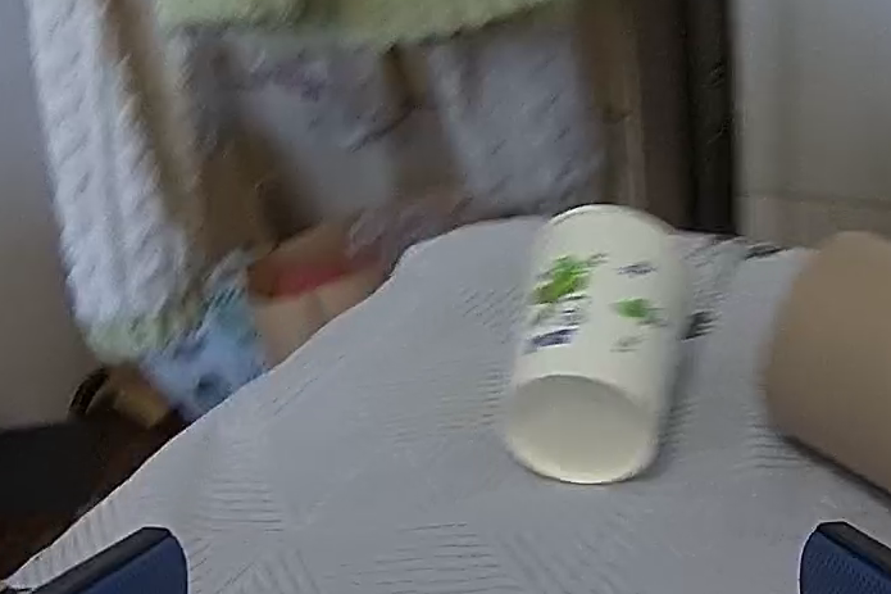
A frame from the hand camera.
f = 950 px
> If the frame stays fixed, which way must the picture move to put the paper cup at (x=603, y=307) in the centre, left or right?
left
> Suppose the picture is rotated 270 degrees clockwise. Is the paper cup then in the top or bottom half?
top
